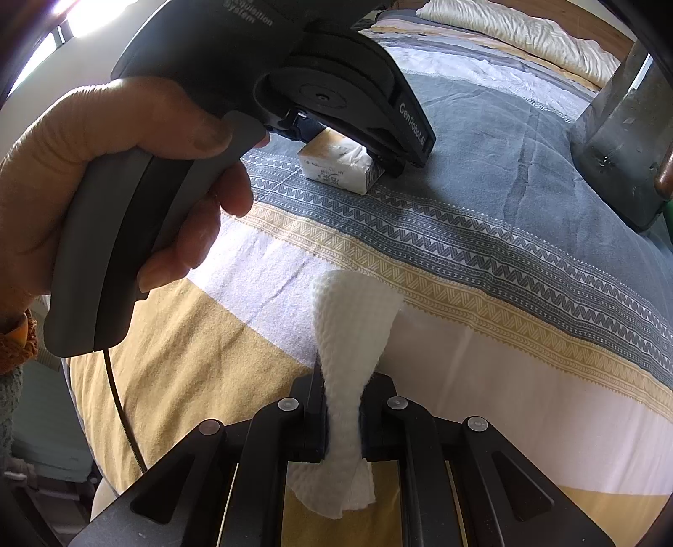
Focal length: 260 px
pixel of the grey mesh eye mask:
No grey mesh eye mask visible.
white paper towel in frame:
Yes.
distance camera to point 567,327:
10 cm.
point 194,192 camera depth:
8 cm.
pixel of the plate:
Not visible.
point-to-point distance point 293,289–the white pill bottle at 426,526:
Not found.
